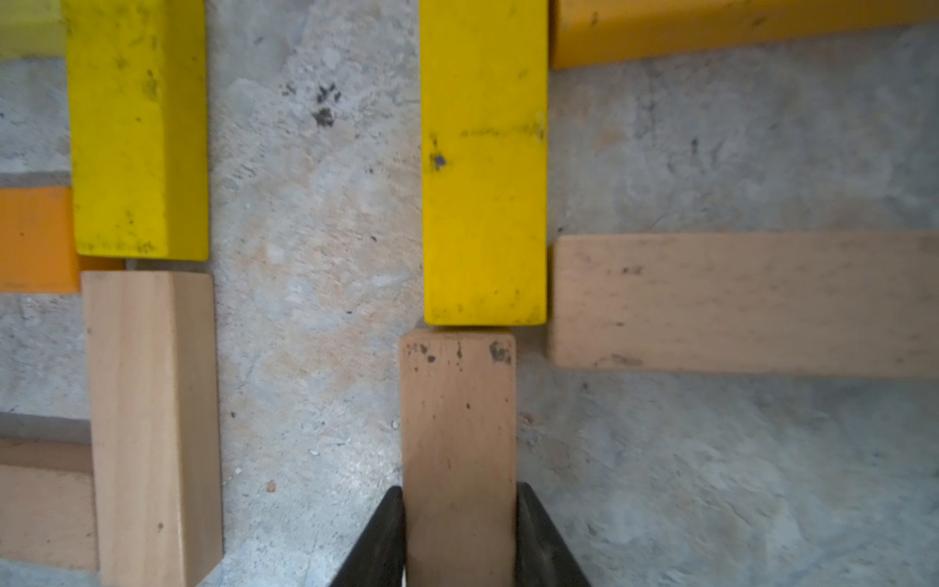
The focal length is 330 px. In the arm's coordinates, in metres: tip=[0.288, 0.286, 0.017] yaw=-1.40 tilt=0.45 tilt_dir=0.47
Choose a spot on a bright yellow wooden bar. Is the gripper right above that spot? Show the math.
Bright yellow wooden bar: pixel (485, 163)
Spot straight below the gripper: (457, 499)
Offset right in the image ≈ 0.007 m
Offset up in the image ≈ 0.084 m
Image right, in the arm's axes = (cos(yaw), sin(yaw)) = (cos(-1.40), sin(-1.40)) = (0.170, -0.985)
Image up, in the arm's axes = (-sin(yaw), cos(yaw)) = (0.985, 0.170)
Move = offset right × image right + offset up × image up = 0.007 × (0.170, -0.985) + 0.084 × (0.985, 0.170) = (0.084, 0.007) m
Goal = tip + move = (0.288, 0.286) + (0.084, 0.007) = (0.372, 0.293) m
Length of the move = √(0.084² + 0.007²) = 0.084 m
Lined up (within 0.02 m)? 0.084 ≥ 0.02, so no
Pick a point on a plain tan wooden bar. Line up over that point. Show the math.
Plain tan wooden bar: pixel (458, 432)
Spot straight below the gripper: (457, 499)
Offset right in the image ≈ 0.002 m
Offset up in the image ≈ 0.023 m
Image right, in the arm's axes = (cos(yaw), sin(yaw)) = (cos(-1.40), sin(-1.40)) = (0.170, -0.985)
Image up, in the arm's axes = (-sin(yaw), cos(yaw)) = (0.985, 0.170)
Move = offset right × image right + offset up × image up = 0.002 × (0.170, -0.985) + 0.023 × (0.985, 0.170) = (0.023, 0.002) m
Goal = tip + move = (0.288, 0.286) + (0.023, 0.002) = (0.311, 0.288) m
Length of the move = √(0.023² + 0.002²) = 0.023 m
Lined up already (within 0.02 m)? 0.023 ≥ 0.02, so no
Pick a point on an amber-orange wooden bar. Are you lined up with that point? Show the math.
Amber-orange wooden bar: pixel (737, 30)
Spot straight below the gripper: (457, 499)
Offset right in the image ≈ 0.065 m
Offset up in the image ≈ 0.114 m
Image right, in the arm's axes = (cos(yaw), sin(yaw)) = (cos(-1.40), sin(-1.40)) = (0.170, -0.985)
Image up, in the arm's axes = (-sin(yaw), cos(yaw)) = (0.985, 0.170)
Move = offset right × image right + offset up × image up = 0.065 × (0.170, -0.985) + 0.114 × (0.985, 0.170) = (0.123, -0.045) m
Goal = tip + move = (0.288, 0.286) + (0.123, -0.045) = (0.411, 0.241) m
Length of the move = √(0.123² + (-0.045)²) = 0.131 m
Lined up (within 0.02 m)? 0.131 ≥ 0.02, so no
